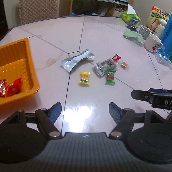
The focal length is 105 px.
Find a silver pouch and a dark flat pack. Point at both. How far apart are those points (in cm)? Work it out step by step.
Silver pouch: pixel (77, 60), depth: about 33.0 cm
Dark flat pack: pixel (105, 66), depth: about 33.6 cm
Gap across the image: about 9.3 cm
Depth gap = 33.6 - 33.0 = 0.6 cm
Straight-line distance = sqrt(gap across the image^2 + depth gap^2) = sqrt(9.3^2 + 0.6^2) = 9.3 cm
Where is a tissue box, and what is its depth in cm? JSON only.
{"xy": [130, 17], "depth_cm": 63.6}
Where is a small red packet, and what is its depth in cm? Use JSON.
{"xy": [116, 57], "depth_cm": 38.0}
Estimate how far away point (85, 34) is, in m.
0.48
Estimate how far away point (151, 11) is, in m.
0.54
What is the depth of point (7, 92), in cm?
22.3
